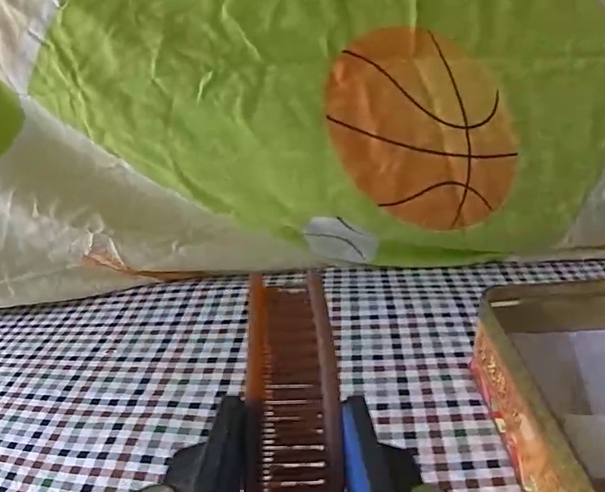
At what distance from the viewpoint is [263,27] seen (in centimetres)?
29.7

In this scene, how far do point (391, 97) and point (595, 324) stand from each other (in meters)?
0.220

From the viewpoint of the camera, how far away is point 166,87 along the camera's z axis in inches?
12.28

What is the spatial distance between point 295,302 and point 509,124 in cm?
27.7

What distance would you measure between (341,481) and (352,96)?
0.904 feet

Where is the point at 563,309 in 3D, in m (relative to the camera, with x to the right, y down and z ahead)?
(0.176, 0.038, 0.271)

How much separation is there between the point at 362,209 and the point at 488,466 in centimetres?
21.3

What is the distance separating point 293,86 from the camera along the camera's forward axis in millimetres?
315

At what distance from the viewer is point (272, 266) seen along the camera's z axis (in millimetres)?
405

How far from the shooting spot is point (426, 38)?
304 mm

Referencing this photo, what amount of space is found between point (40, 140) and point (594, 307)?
1.480ft

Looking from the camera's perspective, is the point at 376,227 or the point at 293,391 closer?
the point at 293,391

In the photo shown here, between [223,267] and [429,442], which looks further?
[223,267]

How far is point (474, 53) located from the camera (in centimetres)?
30.9

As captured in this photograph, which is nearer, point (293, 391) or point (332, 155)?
point (293, 391)

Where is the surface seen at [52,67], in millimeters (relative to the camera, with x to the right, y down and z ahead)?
(-191, -143, 300)

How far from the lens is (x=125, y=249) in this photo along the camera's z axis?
1.253 feet

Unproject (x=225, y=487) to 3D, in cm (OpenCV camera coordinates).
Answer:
(-1.5, 4.8, 8.2)

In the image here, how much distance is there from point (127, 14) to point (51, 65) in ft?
0.244

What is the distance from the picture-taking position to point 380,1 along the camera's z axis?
0.293 metres

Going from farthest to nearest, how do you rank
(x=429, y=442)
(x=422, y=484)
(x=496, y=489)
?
(x=429, y=442) > (x=496, y=489) > (x=422, y=484)

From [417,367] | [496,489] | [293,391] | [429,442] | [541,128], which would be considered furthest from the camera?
[541,128]

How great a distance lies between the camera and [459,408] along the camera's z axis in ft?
0.787
